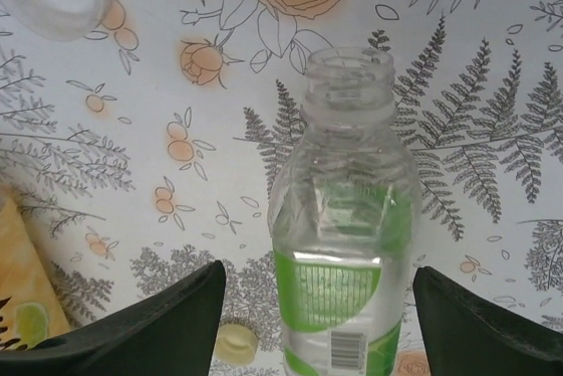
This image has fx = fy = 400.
In a list sorted by decreasing x-coordinate, would an object exactly at the image centre come before or after the white cap at (55, 7)? Return JSON. Answer: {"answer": "before"}
Suppose the pale yellow cap at (237, 341) and the white cap at (55, 7) swapped positions. From the camera's view, which side of the white cap at (55, 7) would the pale yellow cap at (237, 341) sit on, right or left? Return JSON. Answer: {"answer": "left"}
Would it be a mistake to say the white cap at (55, 7) is farther from the camera than the pale yellow cap at (237, 341)? Return JSON. Answer: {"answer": "yes"}
If you listed the objects in the order a Hebrew reader scans a line, which comes first, the green label at (341, 272) or the pale yellow cap at (237, 341)? Return JSON. Answer: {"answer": "the green label"}
Switching sharp focus from the white cap at (55, 7) to the pale yellow cap at (237, 341), should the focus distance move farther or nearer? Return JSON. Answer: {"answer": "farther"}
